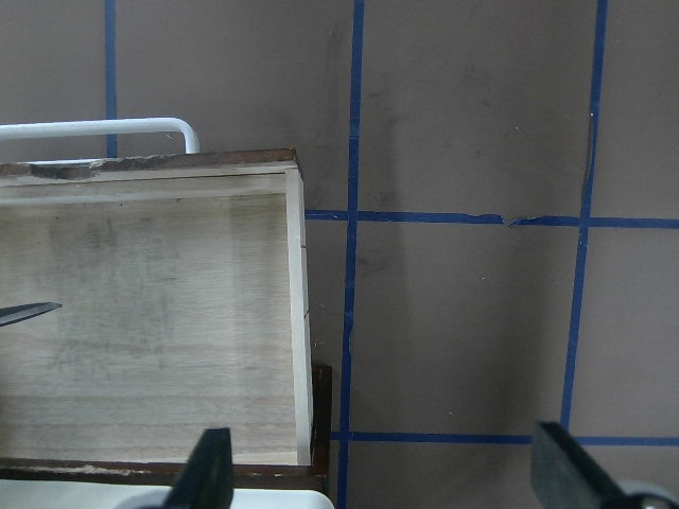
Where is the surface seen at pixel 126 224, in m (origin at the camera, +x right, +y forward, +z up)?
(-0.170, 0.390, 0.025)

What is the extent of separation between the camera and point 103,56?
47.5cm

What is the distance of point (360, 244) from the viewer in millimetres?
502

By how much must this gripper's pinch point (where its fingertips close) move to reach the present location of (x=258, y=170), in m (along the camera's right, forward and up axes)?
(-0.068, 0.173, 0.116)

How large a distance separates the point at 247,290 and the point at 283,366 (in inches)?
2.64

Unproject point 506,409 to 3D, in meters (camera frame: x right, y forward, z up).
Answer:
(0.178, 0.529, -0.165)

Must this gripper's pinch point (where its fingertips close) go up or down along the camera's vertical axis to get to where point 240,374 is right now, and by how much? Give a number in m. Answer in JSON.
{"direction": "down", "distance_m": 0.037}

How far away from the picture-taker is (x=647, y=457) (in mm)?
539

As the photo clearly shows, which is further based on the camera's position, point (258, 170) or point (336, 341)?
point (336, 341)

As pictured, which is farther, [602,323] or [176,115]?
[602,323]

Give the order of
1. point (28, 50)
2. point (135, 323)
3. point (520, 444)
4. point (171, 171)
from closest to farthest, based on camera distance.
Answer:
point (171, 171)
point (135, 323)
point (28, 50)
point (520, 444)

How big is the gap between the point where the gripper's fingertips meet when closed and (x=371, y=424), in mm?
391

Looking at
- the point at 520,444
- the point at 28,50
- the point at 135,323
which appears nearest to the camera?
the point at 135,323

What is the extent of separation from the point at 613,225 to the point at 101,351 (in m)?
0.492

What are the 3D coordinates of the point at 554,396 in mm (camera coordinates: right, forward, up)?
(228, 527, -150)

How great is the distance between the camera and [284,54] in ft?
1.556

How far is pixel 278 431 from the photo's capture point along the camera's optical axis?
15.53 inches

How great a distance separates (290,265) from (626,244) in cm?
36.2

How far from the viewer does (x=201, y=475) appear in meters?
0.117

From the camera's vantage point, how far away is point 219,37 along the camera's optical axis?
47.2cm

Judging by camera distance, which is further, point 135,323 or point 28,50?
point 28,50

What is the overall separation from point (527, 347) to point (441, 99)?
0.889 feet

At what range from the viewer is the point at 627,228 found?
50.1cm

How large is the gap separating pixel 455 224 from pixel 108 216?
31.9 cm

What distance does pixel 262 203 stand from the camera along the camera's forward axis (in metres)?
0.391

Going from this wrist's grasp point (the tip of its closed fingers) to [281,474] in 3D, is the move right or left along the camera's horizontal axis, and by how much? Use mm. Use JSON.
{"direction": "left", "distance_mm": 51}

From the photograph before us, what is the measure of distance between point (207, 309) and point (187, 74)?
239mm
